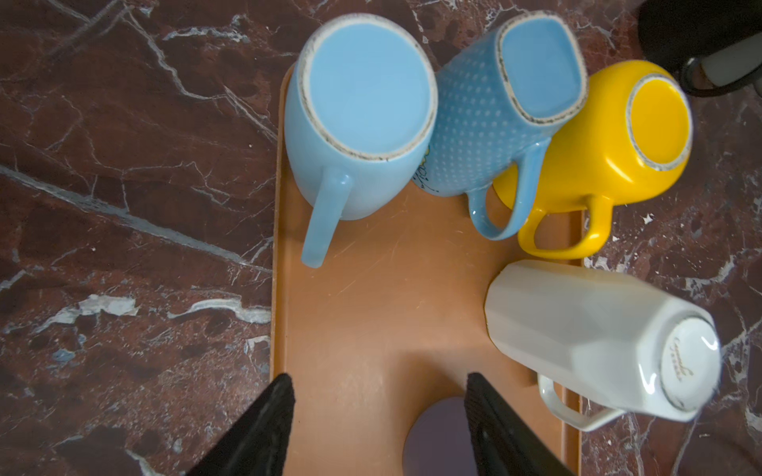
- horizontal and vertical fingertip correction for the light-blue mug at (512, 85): right by 6.3 centimetres and up by 9.1 centimetres
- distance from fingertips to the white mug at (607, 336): 13.3 centimetres
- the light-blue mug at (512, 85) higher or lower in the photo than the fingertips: higher
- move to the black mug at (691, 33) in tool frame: right by 31.5 centimetres, up by 13.8 centimetres and forward by 25.7 centimetres
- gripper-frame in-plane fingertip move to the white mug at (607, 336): right by 12.4 centimetres and down by 2.1 centimetres
